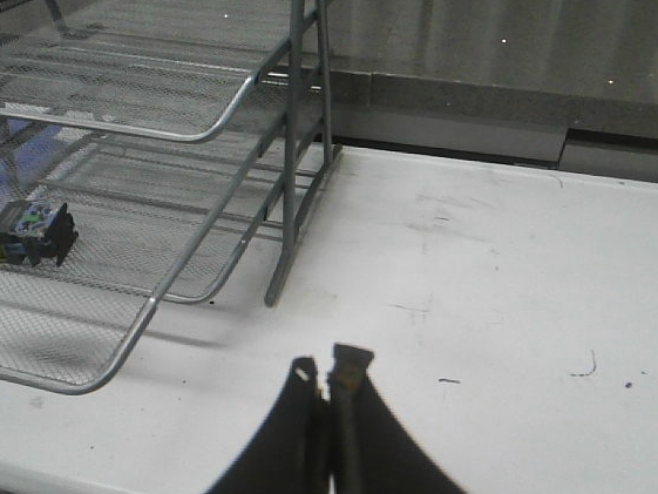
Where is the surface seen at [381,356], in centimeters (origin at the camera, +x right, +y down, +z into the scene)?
(4.0, 8.3, 44.2)

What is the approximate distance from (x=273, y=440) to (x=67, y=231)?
1.120 ft

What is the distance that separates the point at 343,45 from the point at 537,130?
0.830ft

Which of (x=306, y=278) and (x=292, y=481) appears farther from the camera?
(x=306, y=278)

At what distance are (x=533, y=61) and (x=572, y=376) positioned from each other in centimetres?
40.5

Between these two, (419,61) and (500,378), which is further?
(419,61)

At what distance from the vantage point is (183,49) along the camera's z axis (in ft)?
1.645

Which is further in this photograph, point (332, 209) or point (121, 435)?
point (332, 209)

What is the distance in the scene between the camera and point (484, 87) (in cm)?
62.6

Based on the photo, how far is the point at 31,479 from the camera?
354mm

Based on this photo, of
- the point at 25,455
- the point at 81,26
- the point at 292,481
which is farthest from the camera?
the point at 81,26

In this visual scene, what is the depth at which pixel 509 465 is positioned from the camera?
1.224 ft

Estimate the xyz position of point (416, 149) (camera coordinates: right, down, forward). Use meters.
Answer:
(0.106, -0.117, 0.696)

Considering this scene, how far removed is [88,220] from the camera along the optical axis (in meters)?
0.550

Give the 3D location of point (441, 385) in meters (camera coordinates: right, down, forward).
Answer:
(0.081, 0.100, 0.421)

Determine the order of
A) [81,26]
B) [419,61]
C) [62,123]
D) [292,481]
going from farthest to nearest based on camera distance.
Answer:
[419,61]
[81,26]
[62,123]
[292,481]

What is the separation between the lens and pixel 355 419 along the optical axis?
3.42 inches

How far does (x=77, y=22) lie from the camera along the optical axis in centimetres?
55.0

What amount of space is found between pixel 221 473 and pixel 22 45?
15.64 inches

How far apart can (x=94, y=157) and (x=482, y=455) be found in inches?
19.55

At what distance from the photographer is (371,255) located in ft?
1.773

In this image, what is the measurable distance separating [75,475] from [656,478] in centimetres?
36.0

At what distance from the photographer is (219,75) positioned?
455mm
